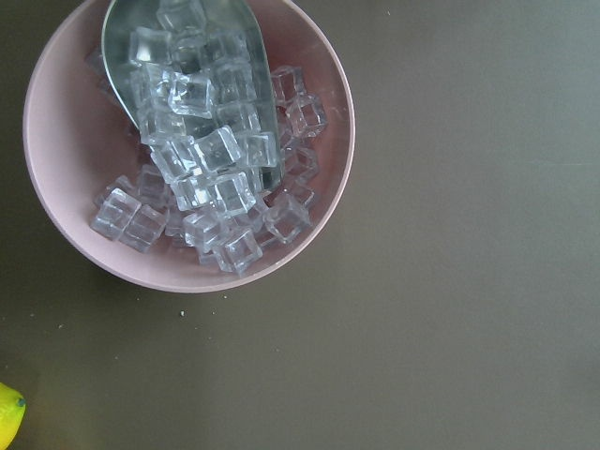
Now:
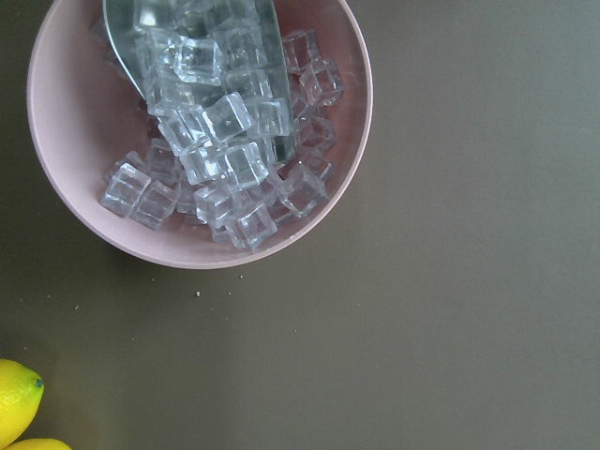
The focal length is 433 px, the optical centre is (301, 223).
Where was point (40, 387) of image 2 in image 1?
[22, 406]
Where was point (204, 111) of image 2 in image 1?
[196, 142]
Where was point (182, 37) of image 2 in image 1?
[176, 74]
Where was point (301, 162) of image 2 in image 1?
[286, 190]
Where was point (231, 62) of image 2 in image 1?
[222, 96]
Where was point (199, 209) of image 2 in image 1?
[187, 234]
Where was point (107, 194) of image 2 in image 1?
[98, 218]
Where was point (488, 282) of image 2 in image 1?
[461, 305]
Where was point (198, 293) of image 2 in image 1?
[182, 313]
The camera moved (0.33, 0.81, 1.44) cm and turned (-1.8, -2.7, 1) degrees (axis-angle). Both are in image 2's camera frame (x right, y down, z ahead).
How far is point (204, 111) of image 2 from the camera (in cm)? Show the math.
Match in image 1: (196, 142)
Lens distortion: small
Corrected for the turn = (196, 142) rotated by (1.8, 2.7, -1) degrees = (215, 130)
Parallax in y = 130 − 111 = 19 px
Pixels from centre = 130 − 223 = -93 px
Depth = (focal length × move down − pixels from centre × move ahead) / parallax = (433 × 0.81 − (-93) × 1.44) / 19 = (350.73 − (-133.92)) / 19 = 484.65 / 19 = 25.5 cm
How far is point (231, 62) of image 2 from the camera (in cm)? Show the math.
Match in image 1: (222, 96)
Lens distortion: small
Corrected for the turn = (222, 96) rotated by (1.8, 2.7, -1) degrees = (240, 83)
Parallax in y = 83 − 62 = 21 px
Pixels from centre = 83 − 223 = -140 px
Depth = (focal length × move down − pixels from centre × move ahead) / parallax = (433 × 0.81 − (-140) × 1.44) / 21 = (350.73 − (-201.6)) / 21 = 552.33 / 21 = 26.3 cm
